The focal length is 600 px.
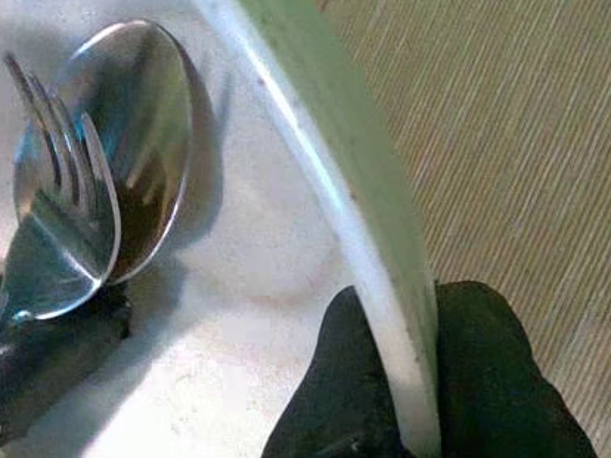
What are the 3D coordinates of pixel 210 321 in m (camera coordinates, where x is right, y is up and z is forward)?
(-0.022, -0.021, 0.140)

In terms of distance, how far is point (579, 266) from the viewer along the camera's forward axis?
0.123 metres

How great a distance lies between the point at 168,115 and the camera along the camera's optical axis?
127 mm

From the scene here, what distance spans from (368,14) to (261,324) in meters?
0.089

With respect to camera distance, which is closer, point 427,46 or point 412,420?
point 412,420

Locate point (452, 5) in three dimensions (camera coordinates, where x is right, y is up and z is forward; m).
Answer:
(0.037, 0.057, 0.152)

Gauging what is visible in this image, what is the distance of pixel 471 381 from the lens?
0.063 metres

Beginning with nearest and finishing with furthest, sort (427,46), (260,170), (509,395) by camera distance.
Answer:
(509,395)
(260,170)
(427,46)

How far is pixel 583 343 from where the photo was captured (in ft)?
0.389

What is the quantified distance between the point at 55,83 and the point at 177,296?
54 mm

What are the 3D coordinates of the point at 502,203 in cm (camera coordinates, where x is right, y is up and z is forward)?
(4.5, 0.6, 13.4)

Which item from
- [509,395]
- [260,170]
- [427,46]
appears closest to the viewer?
[509,395]

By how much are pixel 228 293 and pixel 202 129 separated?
0.036 meters

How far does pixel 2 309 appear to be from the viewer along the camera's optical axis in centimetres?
13.9

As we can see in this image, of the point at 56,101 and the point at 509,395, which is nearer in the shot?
the point at 509,395

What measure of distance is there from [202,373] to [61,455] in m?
0.052

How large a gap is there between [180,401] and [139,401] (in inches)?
0.50

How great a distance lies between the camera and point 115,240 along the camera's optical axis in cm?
13.1

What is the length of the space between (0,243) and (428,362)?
0.432 ft

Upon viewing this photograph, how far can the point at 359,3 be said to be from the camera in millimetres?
166

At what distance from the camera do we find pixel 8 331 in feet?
0.448

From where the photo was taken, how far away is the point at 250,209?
12.6 cm
